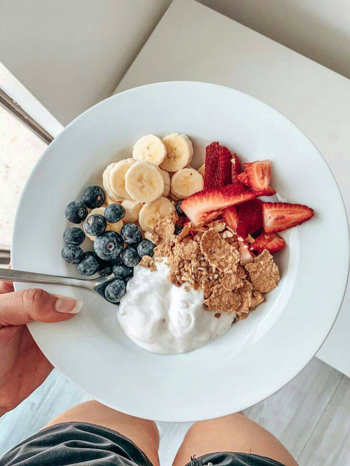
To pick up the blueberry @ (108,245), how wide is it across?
roughly 0.019 m

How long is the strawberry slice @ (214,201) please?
roughly 0.045 m

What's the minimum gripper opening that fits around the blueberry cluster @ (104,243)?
roughly 0.052 m

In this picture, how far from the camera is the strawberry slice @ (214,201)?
roughly 0.384 m

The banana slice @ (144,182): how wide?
roughly 0.028 m

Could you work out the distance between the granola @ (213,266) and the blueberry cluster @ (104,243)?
roughly 0.072 m

